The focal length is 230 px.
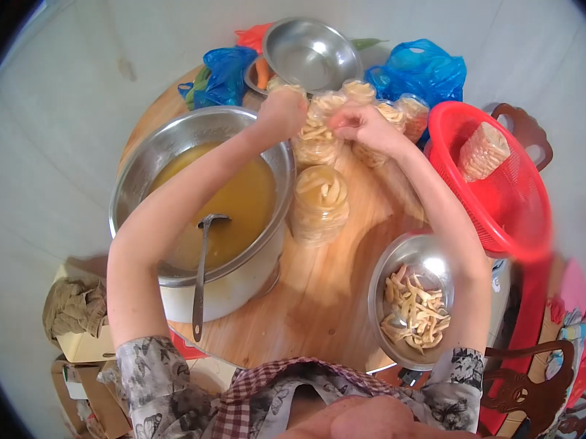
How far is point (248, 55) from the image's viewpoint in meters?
0.597

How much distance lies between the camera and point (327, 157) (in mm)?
412

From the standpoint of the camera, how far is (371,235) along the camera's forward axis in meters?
0.478

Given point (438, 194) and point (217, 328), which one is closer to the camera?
point (438, 194)

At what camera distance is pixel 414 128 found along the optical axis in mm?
478

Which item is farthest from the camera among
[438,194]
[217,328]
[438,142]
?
[217,328]

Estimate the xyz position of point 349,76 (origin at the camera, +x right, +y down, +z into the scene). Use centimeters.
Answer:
(16.7, -44.5, 57.9)

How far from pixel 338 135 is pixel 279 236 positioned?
0.736ft

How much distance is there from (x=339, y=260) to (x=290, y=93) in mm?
332

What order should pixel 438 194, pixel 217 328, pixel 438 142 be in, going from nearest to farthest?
pixel 438 194 < pixel 438 142 < pixel 217 328

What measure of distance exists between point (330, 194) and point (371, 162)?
0.262 meters

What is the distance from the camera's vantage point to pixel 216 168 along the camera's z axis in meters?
0.253

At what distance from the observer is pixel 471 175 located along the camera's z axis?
456mm

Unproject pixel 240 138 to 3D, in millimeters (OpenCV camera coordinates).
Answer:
(-66, -101, 265)

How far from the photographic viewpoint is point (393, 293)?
0.409 m

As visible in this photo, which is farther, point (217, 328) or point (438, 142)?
point (217, 328)

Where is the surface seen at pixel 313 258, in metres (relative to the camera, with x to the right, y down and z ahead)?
(0.042, 0.081, 0.459)

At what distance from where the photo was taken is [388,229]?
0.481m

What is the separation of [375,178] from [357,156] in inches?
2.96

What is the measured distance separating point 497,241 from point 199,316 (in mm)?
478

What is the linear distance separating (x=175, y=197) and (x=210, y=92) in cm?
49.1

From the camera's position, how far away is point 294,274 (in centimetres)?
44.7
